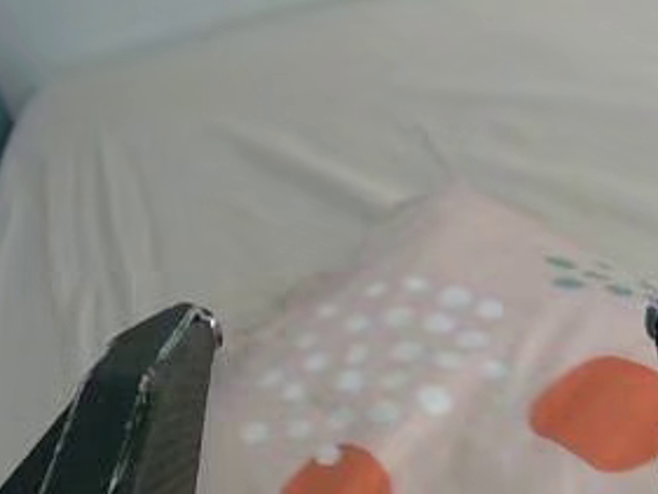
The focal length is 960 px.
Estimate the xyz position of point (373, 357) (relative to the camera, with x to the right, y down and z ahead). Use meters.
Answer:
(0.022, 0.054, 0.478)

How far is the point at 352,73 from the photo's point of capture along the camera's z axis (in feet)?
2.911

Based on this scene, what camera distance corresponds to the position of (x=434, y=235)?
565mm

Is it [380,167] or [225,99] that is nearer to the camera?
[380,167]

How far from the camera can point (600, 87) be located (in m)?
0.809

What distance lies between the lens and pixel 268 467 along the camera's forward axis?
1.426ft

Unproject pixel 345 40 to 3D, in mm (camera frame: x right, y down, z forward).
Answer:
(16, -200, 926)

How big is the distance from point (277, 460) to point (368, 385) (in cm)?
5.7

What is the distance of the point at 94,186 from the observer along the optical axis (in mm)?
833

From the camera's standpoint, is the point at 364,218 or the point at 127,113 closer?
the point at 364,218

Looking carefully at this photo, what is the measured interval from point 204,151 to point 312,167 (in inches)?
4.16

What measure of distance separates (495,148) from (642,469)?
0.433m

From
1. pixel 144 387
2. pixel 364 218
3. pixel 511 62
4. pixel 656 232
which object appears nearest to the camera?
pixel 144 387

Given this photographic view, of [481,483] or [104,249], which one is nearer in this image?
[481,483]

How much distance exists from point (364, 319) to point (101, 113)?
1.615 ft

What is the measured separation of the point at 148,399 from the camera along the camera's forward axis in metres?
0.088

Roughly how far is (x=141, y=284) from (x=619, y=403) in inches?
16.82

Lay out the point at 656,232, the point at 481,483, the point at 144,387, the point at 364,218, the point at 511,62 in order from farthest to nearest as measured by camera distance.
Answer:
the point at 511,62 > the point at 364,218 > the point at 656,232 > the point at 481,483 > the point at 144,387

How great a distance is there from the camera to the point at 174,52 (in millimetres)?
962

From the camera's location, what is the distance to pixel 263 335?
1.749ft

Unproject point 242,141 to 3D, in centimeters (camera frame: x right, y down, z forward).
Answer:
(-7.6, -9.4, 84.8)

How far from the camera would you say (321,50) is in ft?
3.030

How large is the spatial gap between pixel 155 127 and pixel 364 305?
42.9 centimetres
